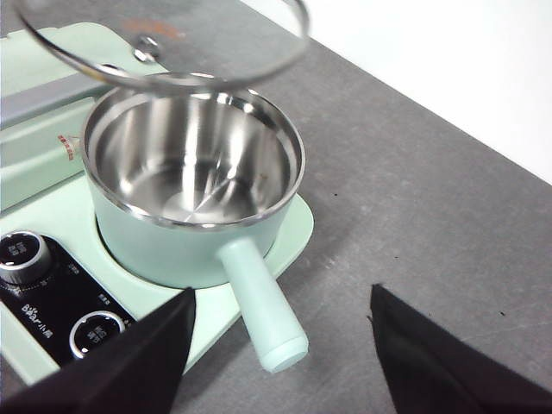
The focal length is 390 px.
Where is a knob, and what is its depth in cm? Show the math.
Position in the image: (26, 258)
Edges: (25, 231), (25, 284)
Span in pixels = 284 − 231 = 53 px
True span ≈ 3.7 cm
Distance from the camera = focal length × true span ÷ span in pixels = 390 × 3.7 ÷ 53 = 27.2 cm
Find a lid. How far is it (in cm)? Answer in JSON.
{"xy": [242, 42], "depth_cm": 66.1}
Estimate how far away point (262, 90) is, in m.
0.590
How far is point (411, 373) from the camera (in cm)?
9.1
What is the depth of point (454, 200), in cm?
53.6
